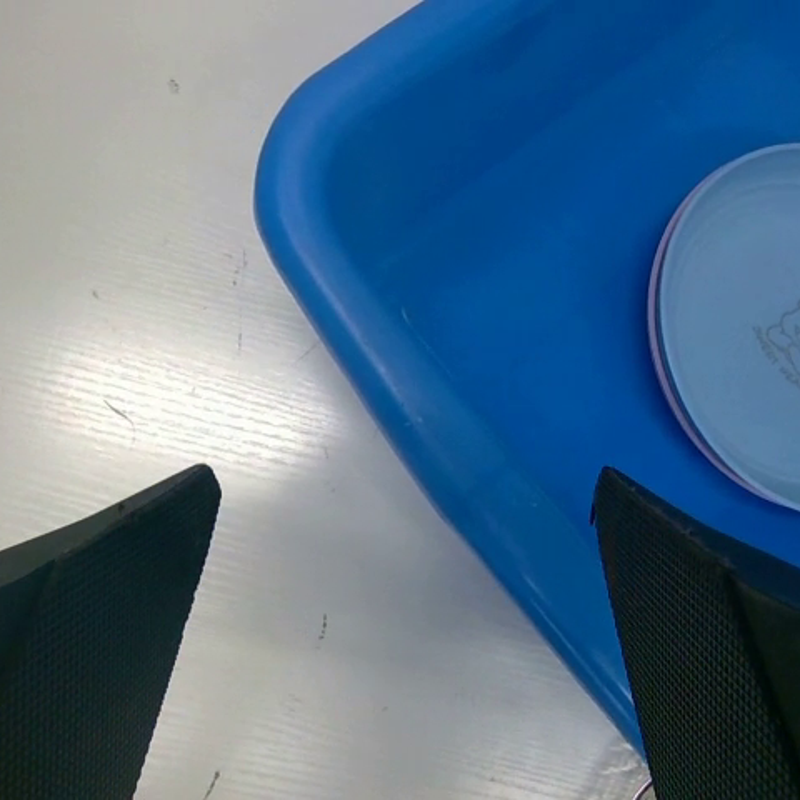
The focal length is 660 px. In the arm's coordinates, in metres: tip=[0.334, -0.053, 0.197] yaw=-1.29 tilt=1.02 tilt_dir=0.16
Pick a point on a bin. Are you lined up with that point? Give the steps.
Bin: at (395, 384)
Where the gripper would land if lowered straight down: (351, 486)
Offset right in the picture ≈ 0.003 m
Offset up in the picture ≈ 0.029 m
Picture right, in the arm's axes = (cos(yaw), sin(yaw)) = (cos(-1.29), sin(-1.29)) = (0.277, -0.961)
Picture up, in the arm's axes = (-sin(yaw), cos(yaw)) = (0.961, 0.277)
Move = offset right × picture right + offset up × picture up = 0.003 × (0.277, -0.961) + 0.029 × (0.961, 0.277) = (0.029, 0.005) m
New position = tip + move = (0.334, -0.053) + (0.029, 0.005) = (0.363, -0.048) m
Distance to move = √(0.029² + 0.005²) = 0.029 m
Lined up (within 0.02 m)? 0.029 ≥ 0.02, so no
